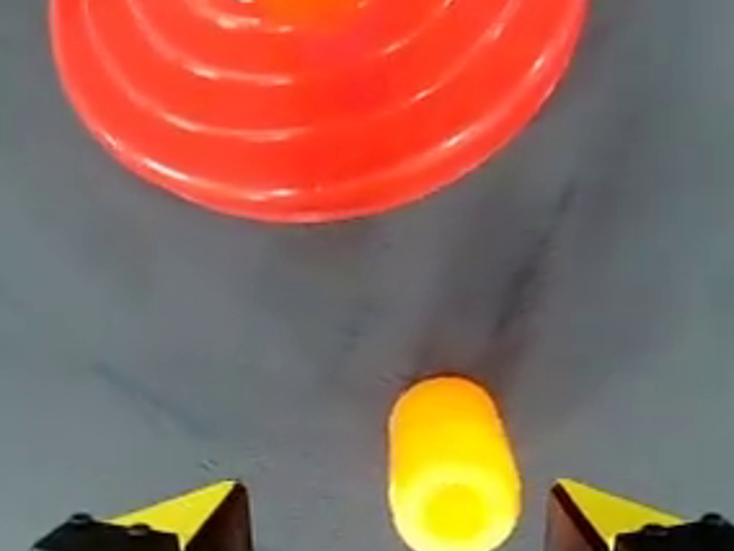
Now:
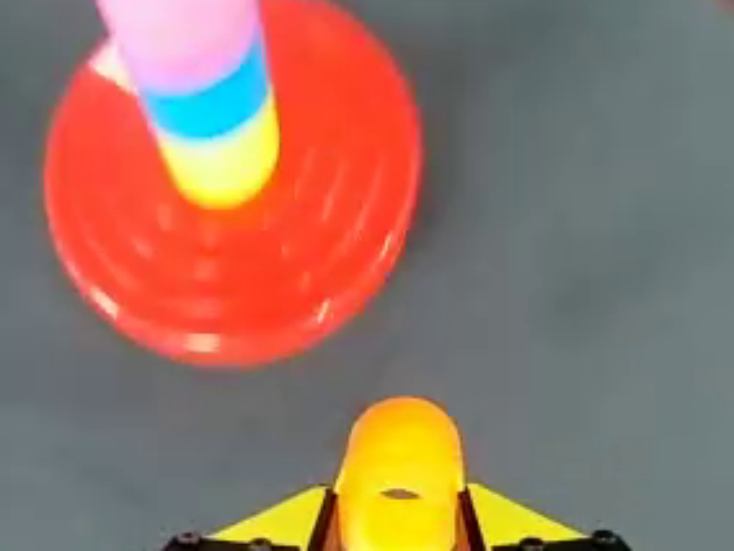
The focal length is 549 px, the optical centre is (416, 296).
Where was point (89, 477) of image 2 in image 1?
[140, 408]
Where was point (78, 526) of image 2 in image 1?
[132, 472]
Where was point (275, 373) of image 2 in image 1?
[397, 245]
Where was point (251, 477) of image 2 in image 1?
[365, 399]
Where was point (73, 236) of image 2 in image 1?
[92, 80]
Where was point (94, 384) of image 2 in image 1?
[138, 280]
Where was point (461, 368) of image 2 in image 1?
[665, 233]
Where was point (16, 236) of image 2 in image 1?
[33, 102]
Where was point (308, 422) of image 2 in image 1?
[449, 316]
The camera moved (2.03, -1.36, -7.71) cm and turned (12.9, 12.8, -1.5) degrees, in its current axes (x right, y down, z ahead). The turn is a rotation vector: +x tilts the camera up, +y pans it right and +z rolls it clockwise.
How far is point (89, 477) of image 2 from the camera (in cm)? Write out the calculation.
Same point in image 1: (140, 408)
Lens distortion: too large to triangulate
Depth by eye ~ 20.6 cm
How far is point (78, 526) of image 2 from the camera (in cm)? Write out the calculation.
Same point in image 1: (132, 472)
Lens distortion: too large to triangulate
Depth by eye ~ 20.1 cm
